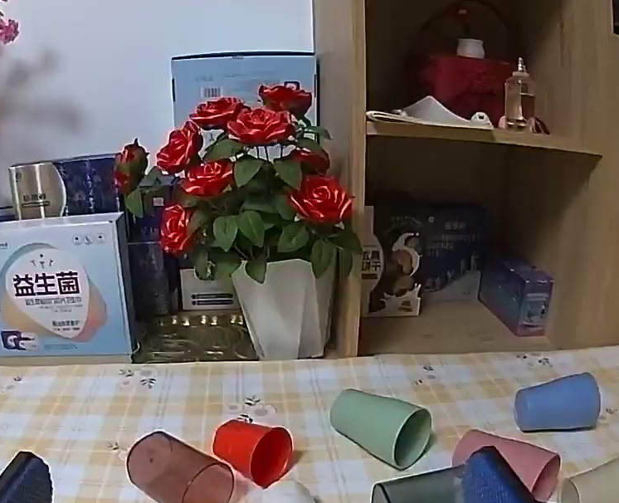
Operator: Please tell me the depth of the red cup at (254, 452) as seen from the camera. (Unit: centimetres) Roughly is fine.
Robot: It's roughly 47cm from the lens.
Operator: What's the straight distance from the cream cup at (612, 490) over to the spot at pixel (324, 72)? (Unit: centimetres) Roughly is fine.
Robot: About 75cm, straight-line.
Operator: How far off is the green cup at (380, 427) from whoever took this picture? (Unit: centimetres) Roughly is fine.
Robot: 51cm.
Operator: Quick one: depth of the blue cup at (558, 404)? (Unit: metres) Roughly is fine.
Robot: Somewhere near 0.56m.
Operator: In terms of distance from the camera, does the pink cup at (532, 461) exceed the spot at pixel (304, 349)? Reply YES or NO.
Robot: NO
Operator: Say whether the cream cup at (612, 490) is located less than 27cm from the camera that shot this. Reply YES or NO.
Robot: NO
